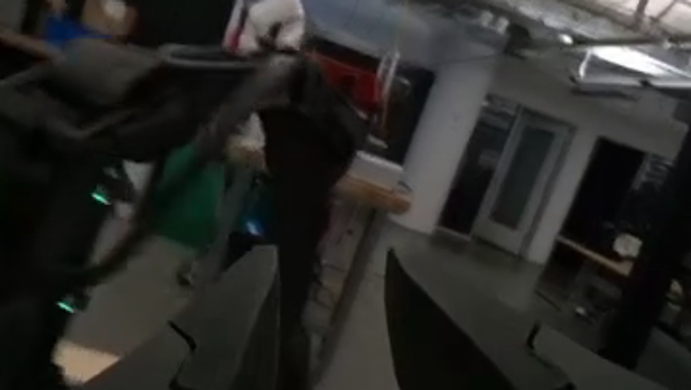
What distance separates the spot at (495, 143) from the camera? Use metres.
5.82
What distance separates the spot at (597, 199) from the camera? Use metres.
5.91
What distance separates the spot at (500, 58) from the camera? Use metres.
5.72
What distance separates the spot at (49, 300) from the camera? Use metres.
0.30
What distance separates the spot at (120, 288) from the camera? Use metres.
3.08
